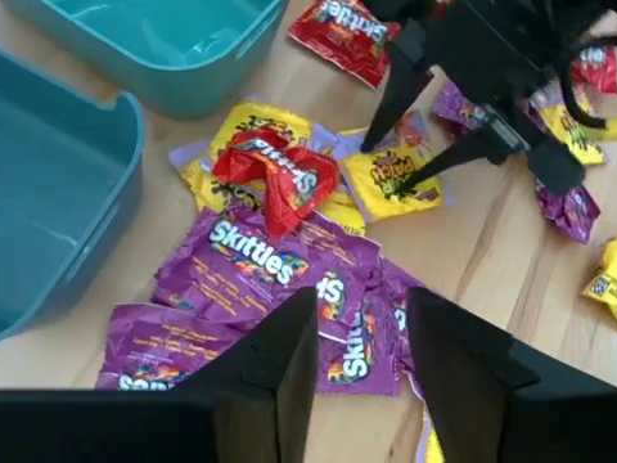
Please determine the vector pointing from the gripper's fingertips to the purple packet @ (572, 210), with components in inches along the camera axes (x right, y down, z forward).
(7.4, -1.6, 8.8)
